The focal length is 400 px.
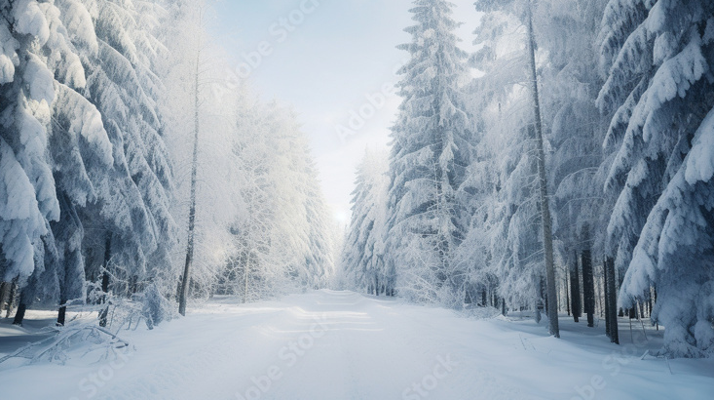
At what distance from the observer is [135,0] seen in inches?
578

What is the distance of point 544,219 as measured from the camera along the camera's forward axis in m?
13.5

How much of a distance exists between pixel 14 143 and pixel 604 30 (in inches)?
595

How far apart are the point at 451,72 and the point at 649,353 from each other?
1720cm

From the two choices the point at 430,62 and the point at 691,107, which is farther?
the point at 430,62

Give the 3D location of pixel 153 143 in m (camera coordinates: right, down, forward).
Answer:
(-7.80, -2.13, 14.53)

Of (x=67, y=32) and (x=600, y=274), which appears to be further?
(x=600, y=274)

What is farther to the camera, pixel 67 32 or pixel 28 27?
pixel 67 32

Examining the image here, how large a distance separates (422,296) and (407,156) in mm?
7827

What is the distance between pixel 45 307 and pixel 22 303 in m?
14.7

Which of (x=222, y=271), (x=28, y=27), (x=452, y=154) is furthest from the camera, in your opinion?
(x=222, y=271)

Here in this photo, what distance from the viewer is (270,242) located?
90.1 ft

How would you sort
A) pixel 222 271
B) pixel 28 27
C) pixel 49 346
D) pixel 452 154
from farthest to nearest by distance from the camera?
pixel 222 271, pixel 452 154, pixel 28 27, pixel 49 346

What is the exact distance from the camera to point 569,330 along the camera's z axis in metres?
16.9

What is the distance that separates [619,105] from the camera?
453 inches

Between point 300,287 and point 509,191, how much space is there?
29991 mm

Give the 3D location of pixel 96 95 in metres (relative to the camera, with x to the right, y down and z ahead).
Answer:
(-8.50, -3.41, 12.20)

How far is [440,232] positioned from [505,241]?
549 cm

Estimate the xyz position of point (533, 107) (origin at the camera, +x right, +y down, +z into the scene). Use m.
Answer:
(6.14, -3.26, 14.54)

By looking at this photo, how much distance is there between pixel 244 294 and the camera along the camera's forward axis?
26.3 m

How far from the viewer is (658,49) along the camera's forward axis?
8.63 metres

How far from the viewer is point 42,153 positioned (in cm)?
842

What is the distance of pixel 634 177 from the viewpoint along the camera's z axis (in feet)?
31.5
